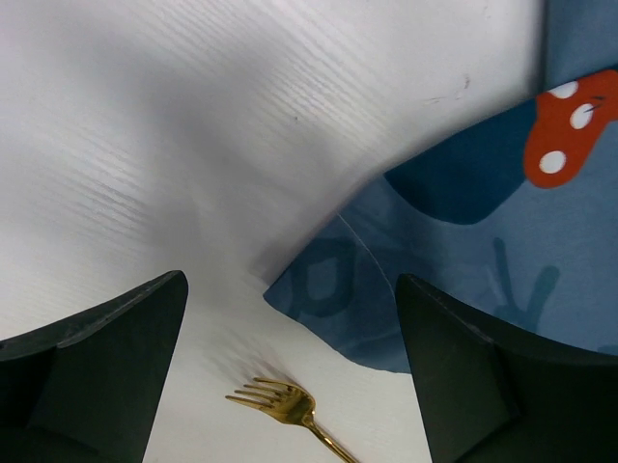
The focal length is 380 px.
The approach depth from the fingertips to the blue cloth at (470, 217) is about 3 cm.
Taken left-right from the claw, the blue cloth at (470, 217) is located 8 cm to the right.
Distance from the claw tips to the gold fork is estimated at 9 cm.
